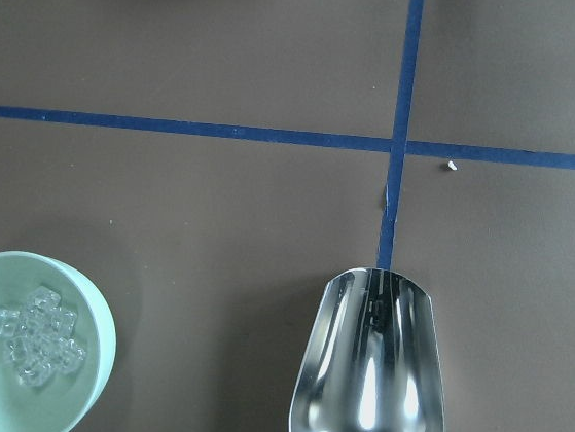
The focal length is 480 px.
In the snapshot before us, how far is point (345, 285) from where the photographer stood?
32.5 cm

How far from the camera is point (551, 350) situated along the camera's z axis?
0.32m

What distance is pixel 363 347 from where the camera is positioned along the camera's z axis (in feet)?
1.02

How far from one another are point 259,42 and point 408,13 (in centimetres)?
11.1

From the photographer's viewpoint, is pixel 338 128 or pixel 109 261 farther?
pixel 109 261

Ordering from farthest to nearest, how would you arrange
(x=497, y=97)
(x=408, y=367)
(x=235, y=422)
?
1. (x=235, y=422)
2. (x=497, y=97)
3. (x=408, y=367)

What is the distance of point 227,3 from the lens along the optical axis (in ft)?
1.21

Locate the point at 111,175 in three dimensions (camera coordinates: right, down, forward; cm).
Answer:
(-13.9, -3.2, 37.8)

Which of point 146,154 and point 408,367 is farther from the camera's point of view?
point 146,154

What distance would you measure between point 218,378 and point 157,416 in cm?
5.7

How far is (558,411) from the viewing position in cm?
31.2

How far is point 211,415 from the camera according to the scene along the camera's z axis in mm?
354

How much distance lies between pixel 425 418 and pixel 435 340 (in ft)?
0.16

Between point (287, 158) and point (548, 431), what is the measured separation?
0.26 meters

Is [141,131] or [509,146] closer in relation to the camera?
[509,146]

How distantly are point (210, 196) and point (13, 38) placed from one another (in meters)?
0.22

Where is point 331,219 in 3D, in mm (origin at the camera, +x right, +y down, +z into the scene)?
(32, 3, 345)

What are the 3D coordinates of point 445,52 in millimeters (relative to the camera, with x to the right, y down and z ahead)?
(112, -115, 336)

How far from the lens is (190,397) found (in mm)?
358

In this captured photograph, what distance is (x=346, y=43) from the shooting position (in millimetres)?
349

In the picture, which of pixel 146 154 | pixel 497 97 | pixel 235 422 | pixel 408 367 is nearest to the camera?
pixel 408 367

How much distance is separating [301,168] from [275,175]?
0.02m

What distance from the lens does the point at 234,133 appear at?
36.2 cm
